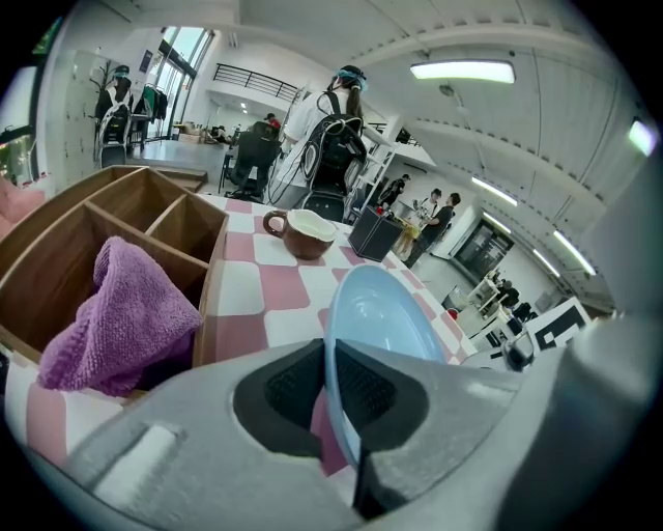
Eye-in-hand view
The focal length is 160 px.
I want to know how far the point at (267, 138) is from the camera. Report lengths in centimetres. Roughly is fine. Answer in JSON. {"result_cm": 132}
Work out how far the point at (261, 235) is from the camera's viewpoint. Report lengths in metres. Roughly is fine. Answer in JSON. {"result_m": 0.29}
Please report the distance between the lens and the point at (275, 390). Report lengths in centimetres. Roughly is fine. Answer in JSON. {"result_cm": 6}
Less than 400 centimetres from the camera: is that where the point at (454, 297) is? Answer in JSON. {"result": true}
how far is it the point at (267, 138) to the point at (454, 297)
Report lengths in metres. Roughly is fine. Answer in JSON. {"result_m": 3.04}
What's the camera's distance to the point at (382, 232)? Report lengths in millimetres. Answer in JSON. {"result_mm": 370}
